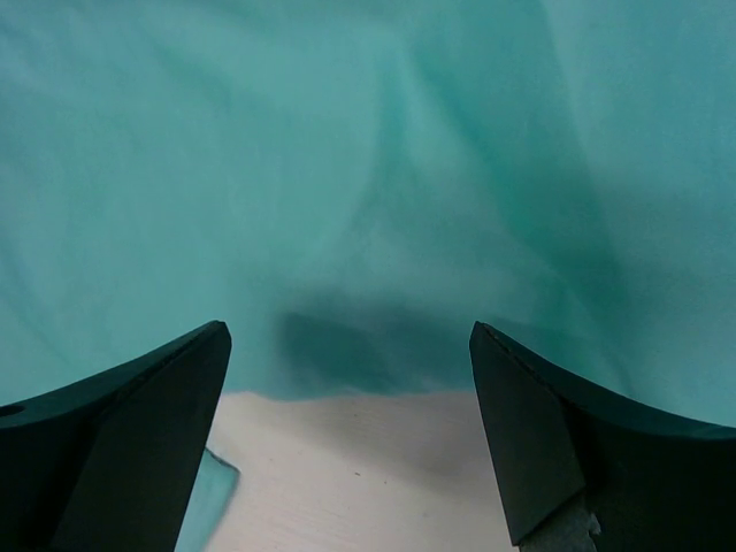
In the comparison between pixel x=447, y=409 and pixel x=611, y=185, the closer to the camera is pixel x=611, y=185.
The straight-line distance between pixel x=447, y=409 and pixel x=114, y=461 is 13.9 centimeters.
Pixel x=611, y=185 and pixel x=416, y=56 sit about 8.3 centimeters from each other.
